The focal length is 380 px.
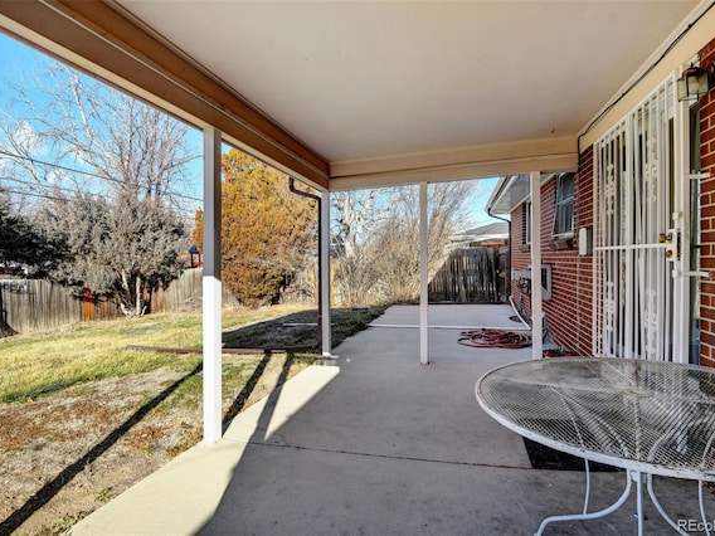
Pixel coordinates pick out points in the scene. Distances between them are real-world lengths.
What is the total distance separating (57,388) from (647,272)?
19.5 feet

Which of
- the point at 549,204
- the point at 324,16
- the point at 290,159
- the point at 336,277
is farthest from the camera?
the point at 336,277

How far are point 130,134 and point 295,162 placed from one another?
8839 mm

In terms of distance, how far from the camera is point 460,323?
8015 mm

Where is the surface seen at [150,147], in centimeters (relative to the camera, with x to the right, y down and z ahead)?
(-593, -344, 1079)

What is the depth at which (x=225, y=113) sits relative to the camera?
2.98 metres

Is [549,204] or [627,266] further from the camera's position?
[549,204]

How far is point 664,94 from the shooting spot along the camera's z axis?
2.51 meters

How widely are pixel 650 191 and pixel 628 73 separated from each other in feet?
3.01

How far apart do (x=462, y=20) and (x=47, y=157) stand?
10289mm

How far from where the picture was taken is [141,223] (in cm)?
1011

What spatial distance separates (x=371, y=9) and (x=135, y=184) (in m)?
10.4

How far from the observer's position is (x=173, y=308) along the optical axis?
10.7 meters

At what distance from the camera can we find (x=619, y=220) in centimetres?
330

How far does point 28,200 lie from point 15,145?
4.08 ft

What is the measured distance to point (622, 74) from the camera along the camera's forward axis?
2843mm

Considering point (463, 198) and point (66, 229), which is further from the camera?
point (463, 198)

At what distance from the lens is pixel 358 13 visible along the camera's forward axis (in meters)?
2.07

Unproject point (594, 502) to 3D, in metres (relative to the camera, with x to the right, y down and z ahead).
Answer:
(1.25, 1.23, 1.99)

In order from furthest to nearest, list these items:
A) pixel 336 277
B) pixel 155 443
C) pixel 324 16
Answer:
pixel 336 277 → pixel 155 443 → pixel 324 16

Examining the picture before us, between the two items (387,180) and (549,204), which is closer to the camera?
(387,180)

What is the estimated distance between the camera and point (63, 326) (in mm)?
8510

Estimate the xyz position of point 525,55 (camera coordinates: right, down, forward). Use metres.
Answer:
(1.14, -1.43, 2.56)
